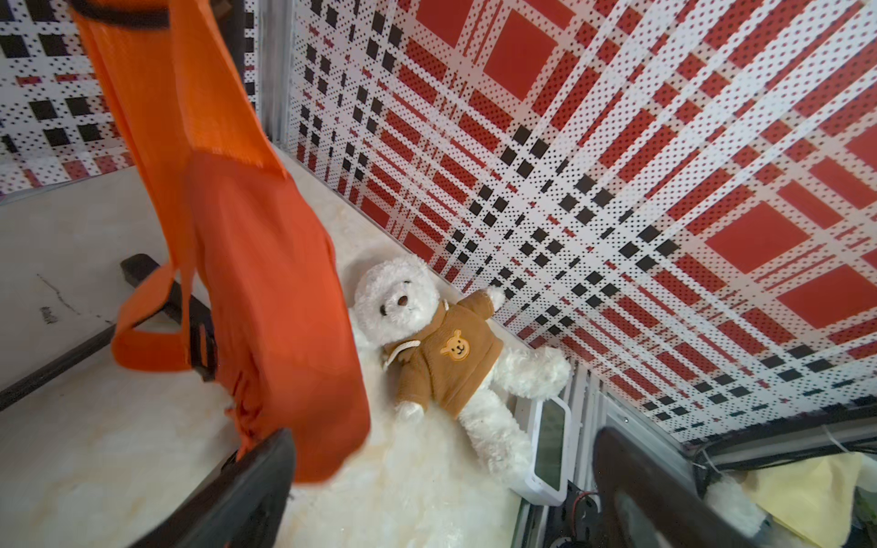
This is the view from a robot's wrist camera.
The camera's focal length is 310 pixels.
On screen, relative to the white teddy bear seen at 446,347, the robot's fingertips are lower.
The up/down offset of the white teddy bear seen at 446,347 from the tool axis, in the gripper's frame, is 176 millimeters down.
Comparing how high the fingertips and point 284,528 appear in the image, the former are higher.
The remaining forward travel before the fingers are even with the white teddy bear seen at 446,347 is 254 millimeters.
